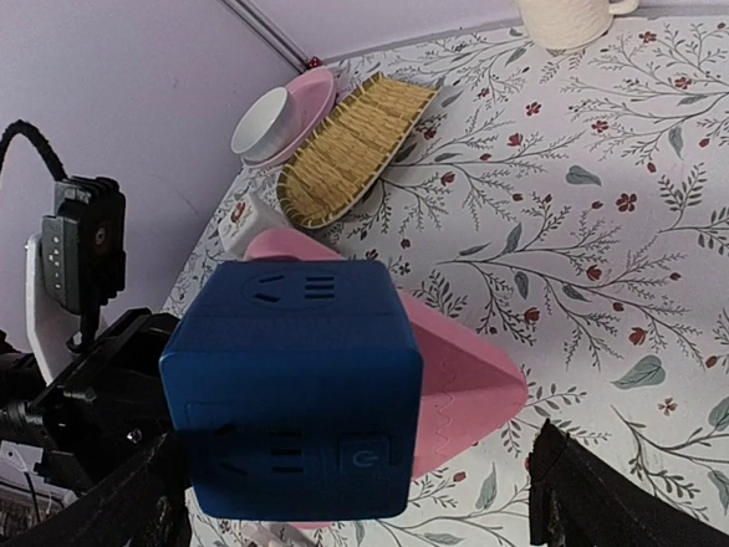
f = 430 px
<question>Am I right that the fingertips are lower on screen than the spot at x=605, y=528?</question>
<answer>No.</answer>
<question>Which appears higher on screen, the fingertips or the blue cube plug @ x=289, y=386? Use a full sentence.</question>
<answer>In the image, the blue cube plug @ x=289, y=386 appears higher than the fingertips.</answer>
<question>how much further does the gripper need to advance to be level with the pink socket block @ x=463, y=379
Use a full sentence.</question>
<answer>Depth-wise, along the approach, the pink socket block @ x=463, y=379 lies in front of the fingers by 5.7 centimeters.</answer>
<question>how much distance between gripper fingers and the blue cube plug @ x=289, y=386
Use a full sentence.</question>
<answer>The blue cube plug @ x=289, y=386 lies roughly 2.8 centimeters from the fingertips.</answer>
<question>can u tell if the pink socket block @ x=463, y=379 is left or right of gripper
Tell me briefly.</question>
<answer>The pink socket block @ x=463, y=379 lies to the gripper's right.</answer>
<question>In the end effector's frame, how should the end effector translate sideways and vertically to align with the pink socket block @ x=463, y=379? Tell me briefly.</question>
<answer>Go 4.2 centimeters to the right and 2.6 centimeters down.</answer>
